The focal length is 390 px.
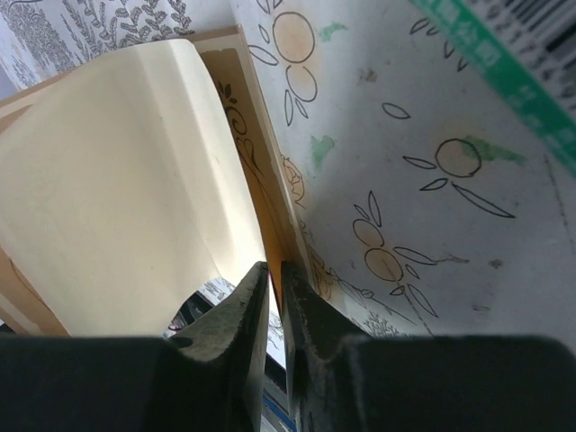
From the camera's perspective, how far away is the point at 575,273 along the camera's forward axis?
0.066 m

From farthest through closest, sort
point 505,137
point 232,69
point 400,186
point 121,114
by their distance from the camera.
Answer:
point 121,114 > point 232,69 > point 400,186 > point 505,137

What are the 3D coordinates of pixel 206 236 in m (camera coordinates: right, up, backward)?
(-0.038, -0.009, -0.179)

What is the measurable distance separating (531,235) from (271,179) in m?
0.074

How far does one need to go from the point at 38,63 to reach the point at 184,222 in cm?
22.3

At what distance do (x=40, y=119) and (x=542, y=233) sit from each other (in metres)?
0.123

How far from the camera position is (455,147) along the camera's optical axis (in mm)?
70

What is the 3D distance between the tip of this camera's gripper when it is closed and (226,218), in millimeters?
34

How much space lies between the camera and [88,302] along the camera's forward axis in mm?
127

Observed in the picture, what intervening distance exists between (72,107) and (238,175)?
0.182 feet

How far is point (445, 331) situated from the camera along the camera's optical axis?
101 mm

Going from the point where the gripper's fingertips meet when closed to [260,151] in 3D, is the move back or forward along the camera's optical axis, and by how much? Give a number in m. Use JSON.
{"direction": "back", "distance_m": 0.030}

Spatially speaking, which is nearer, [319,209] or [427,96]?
[427,96]

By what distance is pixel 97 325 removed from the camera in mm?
132

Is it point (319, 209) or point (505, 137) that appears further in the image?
point (319, 209)

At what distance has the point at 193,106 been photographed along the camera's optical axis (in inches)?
5.29

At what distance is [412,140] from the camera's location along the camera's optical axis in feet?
0.250

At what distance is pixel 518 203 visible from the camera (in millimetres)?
67

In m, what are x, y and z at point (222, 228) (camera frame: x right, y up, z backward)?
(-0.029, -0.005, -0.173)

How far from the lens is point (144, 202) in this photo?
0.472 feet

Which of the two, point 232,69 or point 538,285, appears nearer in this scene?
point 538,285

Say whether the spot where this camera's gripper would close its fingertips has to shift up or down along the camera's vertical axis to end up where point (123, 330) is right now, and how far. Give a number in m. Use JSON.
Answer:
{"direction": "down", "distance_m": 0.023}

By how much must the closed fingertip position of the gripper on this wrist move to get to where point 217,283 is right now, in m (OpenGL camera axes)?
(-0.040, -0.023, -0.097)

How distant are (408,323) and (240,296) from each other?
49mm

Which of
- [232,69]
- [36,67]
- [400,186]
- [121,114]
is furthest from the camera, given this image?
[36,67]

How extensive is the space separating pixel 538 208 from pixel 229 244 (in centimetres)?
13.4

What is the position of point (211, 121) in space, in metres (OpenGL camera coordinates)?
(-0.026, 0.032, -0.131)
